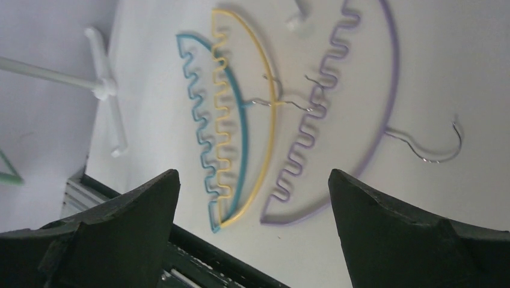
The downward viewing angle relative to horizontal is 61 degrees.
